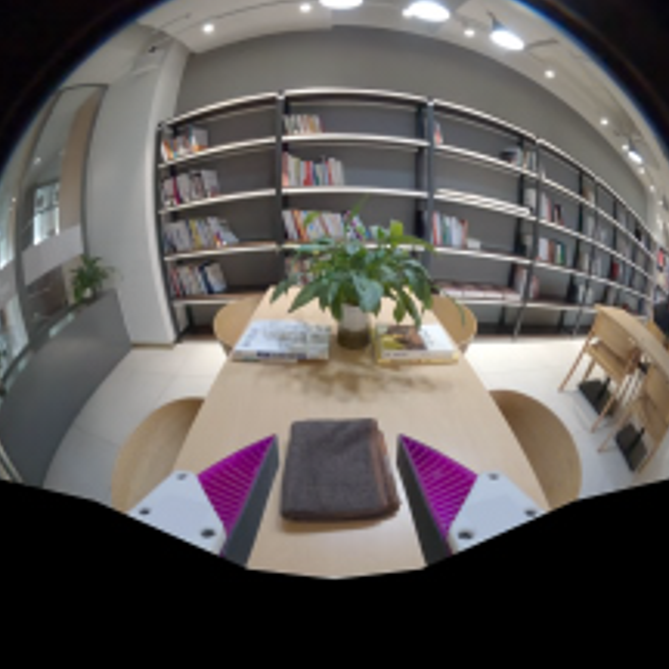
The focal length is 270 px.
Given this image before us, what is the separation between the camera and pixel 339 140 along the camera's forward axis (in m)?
1.599

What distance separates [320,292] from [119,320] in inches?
96.50

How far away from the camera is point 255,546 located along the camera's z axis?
0.289 metres

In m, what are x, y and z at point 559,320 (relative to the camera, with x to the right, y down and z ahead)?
(2.758, -0.169, 2.450)

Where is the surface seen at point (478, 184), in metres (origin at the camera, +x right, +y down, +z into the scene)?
(1.240, -1.293, 1.821)

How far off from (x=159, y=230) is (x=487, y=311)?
3.134 meters

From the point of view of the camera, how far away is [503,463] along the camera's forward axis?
0.398 m

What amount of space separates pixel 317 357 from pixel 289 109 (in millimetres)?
2041

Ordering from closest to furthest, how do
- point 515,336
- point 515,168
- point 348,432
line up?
point 348,432
point 515,168
point 515,336

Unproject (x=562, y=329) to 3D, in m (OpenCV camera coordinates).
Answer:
(2.755, -0.053, 2.389)

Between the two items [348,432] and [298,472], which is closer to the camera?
[298,472]

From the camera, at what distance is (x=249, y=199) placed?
1.953m

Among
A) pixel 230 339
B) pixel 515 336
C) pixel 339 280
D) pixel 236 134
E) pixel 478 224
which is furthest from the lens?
pixel 515 336

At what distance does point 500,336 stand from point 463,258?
2.753ft

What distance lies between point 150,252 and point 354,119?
1.955 m

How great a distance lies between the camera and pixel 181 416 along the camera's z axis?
1.988 ft

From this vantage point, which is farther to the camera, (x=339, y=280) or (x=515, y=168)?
(x=515, y=168)

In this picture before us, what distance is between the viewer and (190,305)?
2.432m

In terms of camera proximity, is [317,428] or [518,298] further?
[518,298]

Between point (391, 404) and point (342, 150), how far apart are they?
6.514ft

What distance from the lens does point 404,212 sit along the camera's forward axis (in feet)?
6.610

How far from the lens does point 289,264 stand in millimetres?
2034

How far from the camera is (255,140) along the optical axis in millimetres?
1490
